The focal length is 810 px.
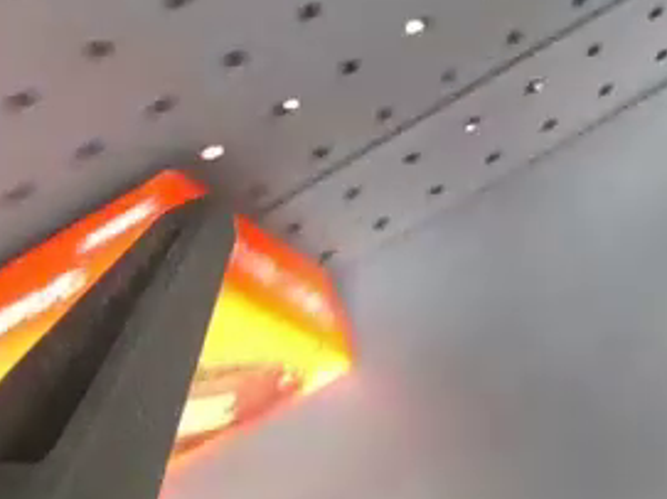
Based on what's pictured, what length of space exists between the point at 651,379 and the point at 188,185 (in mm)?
163

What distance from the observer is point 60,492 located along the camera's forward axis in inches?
3.24

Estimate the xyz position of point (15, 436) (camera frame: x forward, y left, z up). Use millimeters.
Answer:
(91, 32, -20)

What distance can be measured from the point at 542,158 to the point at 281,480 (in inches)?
6.28

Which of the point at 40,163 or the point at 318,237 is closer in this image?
the point at 40,163

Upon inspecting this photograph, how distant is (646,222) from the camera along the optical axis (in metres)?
0.284

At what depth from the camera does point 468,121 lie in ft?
0.952

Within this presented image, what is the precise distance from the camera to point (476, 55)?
264 millimetres

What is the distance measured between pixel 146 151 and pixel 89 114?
22 mm

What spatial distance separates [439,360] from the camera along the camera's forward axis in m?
0.298

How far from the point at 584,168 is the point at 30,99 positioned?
19.0 cm

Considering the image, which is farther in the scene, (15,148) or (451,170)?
(451,170)

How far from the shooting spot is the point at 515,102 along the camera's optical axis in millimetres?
286

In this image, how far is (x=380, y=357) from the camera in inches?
12.21

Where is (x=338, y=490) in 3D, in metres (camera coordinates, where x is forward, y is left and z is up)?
(0.295, -0.003, -0.087)

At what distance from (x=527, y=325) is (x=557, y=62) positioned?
0.095 meters

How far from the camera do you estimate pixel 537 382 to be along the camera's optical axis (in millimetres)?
277

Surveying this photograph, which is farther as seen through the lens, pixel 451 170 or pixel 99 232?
pixel 451 170

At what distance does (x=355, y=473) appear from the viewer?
29.5 cm

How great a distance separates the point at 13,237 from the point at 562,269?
0.598 ft

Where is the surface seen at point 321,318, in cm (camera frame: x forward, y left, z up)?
(30.3, 0.3, -2.5)
